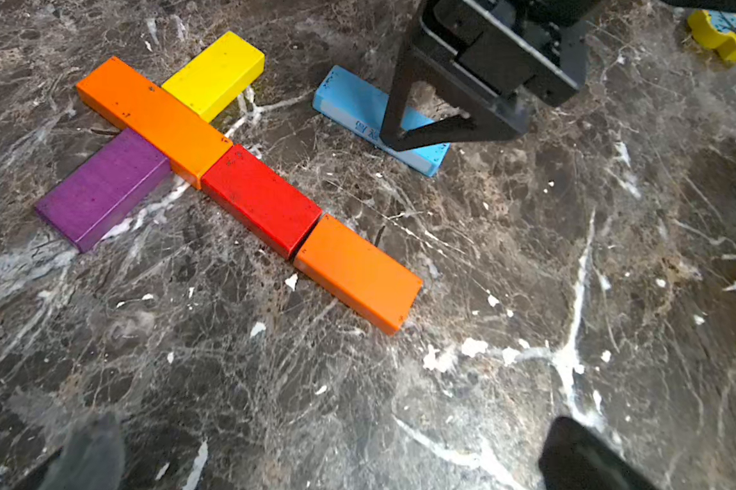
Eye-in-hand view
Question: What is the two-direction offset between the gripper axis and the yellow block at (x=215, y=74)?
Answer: left by 0.065 metres; up by 0.030 metres

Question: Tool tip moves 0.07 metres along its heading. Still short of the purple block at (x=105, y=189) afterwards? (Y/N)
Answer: Y

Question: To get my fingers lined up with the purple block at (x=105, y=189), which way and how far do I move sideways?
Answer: left by 0.108 metres

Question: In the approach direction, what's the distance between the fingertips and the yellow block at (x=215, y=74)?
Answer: roughly 0.199 metres

